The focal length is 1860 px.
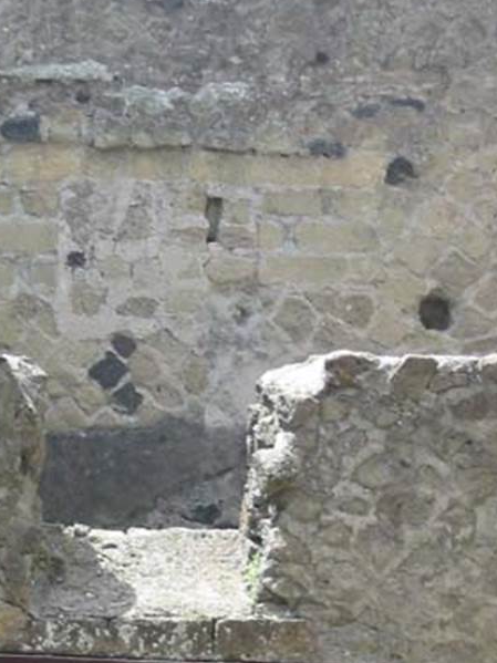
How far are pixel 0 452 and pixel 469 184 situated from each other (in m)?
3.18

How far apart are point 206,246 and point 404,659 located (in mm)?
2905

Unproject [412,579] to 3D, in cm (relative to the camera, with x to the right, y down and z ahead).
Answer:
(46, 70, 520)

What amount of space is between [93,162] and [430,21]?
4.99 ft

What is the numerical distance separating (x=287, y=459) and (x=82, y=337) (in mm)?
2588

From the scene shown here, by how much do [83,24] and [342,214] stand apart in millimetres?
1339

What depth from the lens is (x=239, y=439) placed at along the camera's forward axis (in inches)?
298

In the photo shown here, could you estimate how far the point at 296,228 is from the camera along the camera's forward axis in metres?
7.74

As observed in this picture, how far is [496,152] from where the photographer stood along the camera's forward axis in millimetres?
7788

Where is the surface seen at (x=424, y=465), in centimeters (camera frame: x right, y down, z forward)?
(50, 38, 523)

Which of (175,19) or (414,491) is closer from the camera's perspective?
(414,491)

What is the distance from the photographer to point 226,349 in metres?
7.65

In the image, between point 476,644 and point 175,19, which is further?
point 175,19

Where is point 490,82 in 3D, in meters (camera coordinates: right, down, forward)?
(1.01, -1.03, 7.81)

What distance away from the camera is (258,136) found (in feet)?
25.3

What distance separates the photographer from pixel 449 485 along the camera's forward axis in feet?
17.2

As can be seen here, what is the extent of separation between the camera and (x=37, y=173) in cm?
771

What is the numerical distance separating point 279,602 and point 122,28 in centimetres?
334

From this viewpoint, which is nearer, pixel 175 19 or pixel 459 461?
pixel 459 461

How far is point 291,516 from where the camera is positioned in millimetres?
5229

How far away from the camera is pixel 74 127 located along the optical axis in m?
7.70
